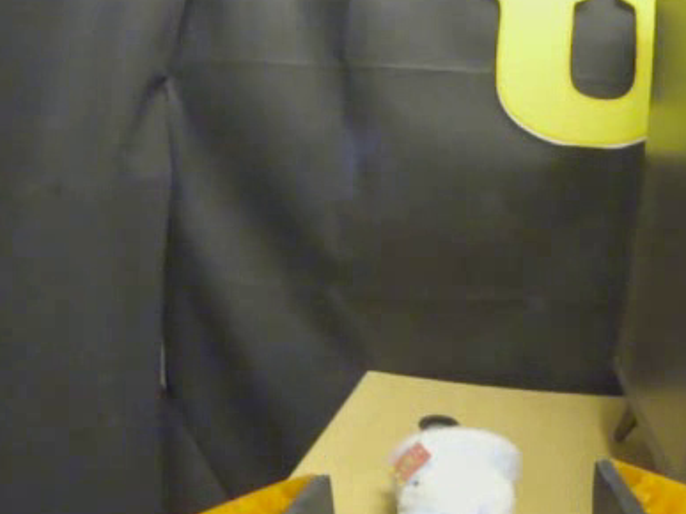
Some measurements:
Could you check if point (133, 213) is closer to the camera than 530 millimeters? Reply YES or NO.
NO

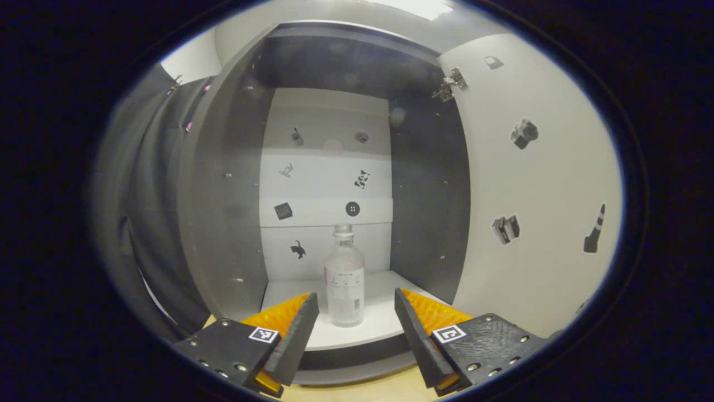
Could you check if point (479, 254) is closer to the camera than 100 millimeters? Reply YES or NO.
NO

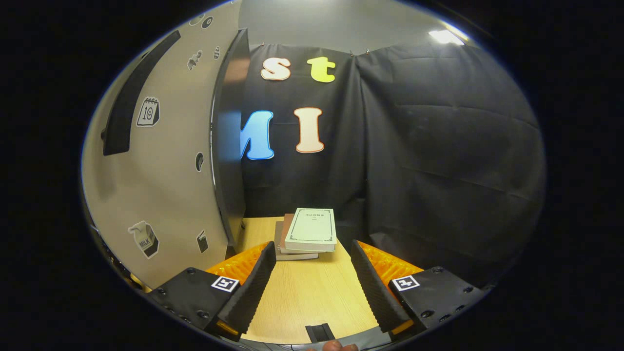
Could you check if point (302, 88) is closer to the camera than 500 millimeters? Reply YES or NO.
NO

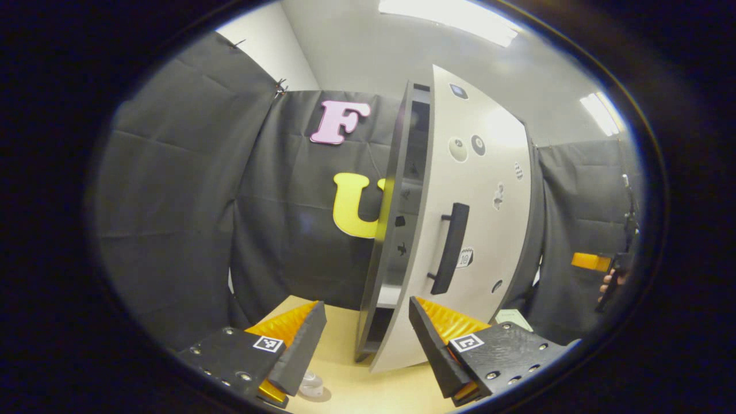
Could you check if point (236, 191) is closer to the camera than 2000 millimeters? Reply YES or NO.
YES

